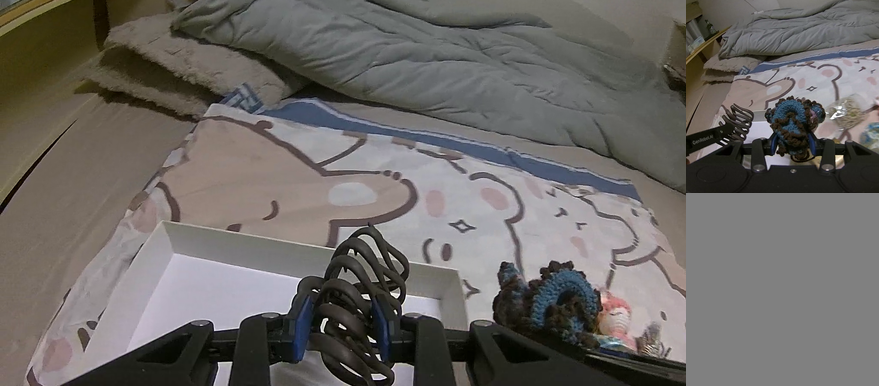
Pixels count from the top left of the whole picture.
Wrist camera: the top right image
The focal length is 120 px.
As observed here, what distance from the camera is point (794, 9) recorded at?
0.844 meters

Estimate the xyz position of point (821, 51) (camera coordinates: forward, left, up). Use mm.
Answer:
(565, -201, 242)

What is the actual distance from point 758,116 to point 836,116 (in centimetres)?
22.9

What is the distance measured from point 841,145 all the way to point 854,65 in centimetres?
41.6

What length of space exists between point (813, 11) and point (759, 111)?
2.825 ft

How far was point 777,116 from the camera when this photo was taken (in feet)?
0.444

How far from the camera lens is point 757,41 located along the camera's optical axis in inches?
24.37

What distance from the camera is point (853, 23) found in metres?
0.494

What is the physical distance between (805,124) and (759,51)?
62.1 centimetres

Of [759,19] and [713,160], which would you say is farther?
[759,19]

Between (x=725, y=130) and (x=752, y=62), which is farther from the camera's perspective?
(x=752, y=62)

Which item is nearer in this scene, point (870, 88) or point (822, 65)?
point (870, 88)

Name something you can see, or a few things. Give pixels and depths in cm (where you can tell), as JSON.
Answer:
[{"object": "crochet scrunchie", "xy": [792, 118], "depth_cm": 12.9}, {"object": "pale tissue pack", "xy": [696, 42]}, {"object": "green glass bottle", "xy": [709, 28]}]

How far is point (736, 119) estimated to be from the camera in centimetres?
22.8

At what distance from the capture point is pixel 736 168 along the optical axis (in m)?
0.051

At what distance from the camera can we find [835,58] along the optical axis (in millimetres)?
431

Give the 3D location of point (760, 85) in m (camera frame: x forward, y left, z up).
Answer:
(0.523, 0.098, 0.050)

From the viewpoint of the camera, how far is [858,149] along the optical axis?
6.7 cm
